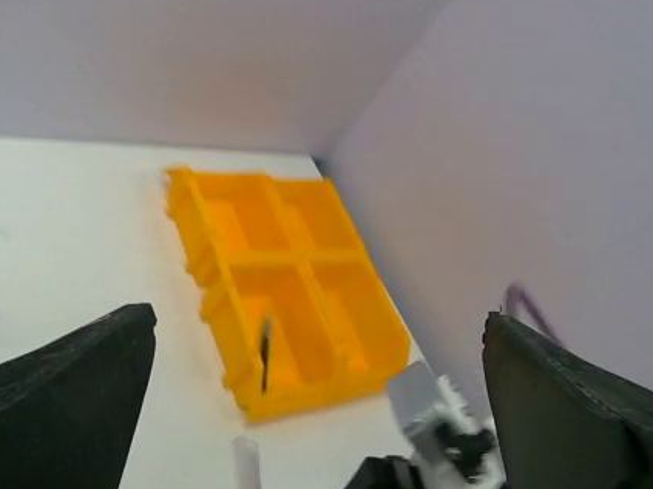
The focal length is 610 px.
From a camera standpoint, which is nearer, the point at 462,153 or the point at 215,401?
the point at 215,401

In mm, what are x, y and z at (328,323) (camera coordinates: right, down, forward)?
(2, 95, 728)

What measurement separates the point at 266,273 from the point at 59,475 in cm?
65.6

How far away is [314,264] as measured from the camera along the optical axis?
2.581ft

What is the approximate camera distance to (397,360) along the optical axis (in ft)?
2.600

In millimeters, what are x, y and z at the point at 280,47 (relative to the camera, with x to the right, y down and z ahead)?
(-62, -267, 826)

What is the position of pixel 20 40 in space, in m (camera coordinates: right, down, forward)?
(-0.325, -0.217, 0.651)

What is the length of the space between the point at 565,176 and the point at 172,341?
0.526 m

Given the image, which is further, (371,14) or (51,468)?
(371,14)

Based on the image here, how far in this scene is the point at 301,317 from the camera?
29.70 inches

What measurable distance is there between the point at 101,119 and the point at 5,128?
0.370ft

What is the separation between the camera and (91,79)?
0.735 meters

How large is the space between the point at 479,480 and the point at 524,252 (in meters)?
0.595

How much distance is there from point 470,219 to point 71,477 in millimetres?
818

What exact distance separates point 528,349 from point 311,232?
0.815 m

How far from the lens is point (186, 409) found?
0.645 meters

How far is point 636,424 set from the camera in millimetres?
77

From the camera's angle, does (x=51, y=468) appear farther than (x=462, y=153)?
No

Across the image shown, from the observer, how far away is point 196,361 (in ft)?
2.259

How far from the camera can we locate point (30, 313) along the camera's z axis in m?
0.618

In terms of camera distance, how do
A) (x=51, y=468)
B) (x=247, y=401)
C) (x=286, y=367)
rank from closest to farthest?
1. (x=51, y=468)
2. (x=247, y=401)
3. (x=286, y=367)

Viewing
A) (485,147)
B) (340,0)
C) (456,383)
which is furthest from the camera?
(456,383)

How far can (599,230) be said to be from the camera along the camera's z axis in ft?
2.429
